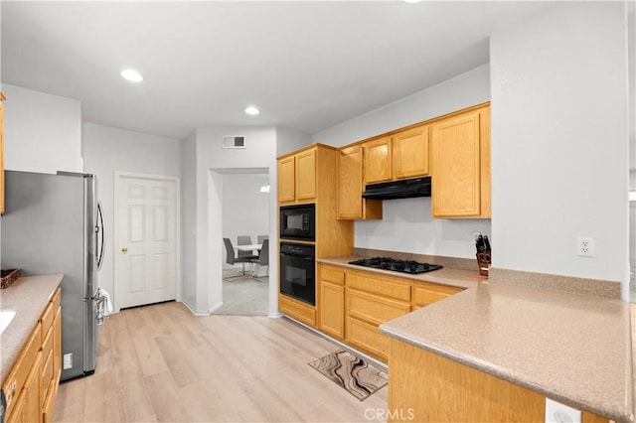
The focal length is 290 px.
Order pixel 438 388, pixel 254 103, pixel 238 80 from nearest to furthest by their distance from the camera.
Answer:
pixel 438 388, pixel 238 80, pixel 254 103

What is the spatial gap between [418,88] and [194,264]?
12.4ft

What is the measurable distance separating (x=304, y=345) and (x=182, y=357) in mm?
1222

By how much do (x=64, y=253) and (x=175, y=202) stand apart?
243 cm

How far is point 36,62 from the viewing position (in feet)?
7.91

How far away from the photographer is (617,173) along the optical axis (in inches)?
61.9

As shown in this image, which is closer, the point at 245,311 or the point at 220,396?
the point at 220,396

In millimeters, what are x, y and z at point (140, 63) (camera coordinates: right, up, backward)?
(-1507, 1262, -2439)

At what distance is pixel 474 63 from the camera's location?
8.07 ft

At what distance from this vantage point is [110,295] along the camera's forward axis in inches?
162

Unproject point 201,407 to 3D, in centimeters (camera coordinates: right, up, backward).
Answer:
(-85, -143, -209)

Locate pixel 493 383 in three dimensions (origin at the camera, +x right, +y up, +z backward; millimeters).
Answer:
(564, -555, -924)

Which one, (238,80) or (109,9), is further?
(238,80)

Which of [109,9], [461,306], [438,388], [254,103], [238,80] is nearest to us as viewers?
[438,388]

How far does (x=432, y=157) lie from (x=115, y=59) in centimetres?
282

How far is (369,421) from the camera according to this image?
1.95m

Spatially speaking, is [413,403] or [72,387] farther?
[72,387]

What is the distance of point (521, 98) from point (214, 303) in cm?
435

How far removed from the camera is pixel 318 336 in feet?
11.0

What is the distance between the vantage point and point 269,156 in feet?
13.5

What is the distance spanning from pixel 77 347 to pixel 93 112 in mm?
2735

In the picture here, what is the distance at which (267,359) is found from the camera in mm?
2777

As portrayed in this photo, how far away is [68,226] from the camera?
240 centimetres
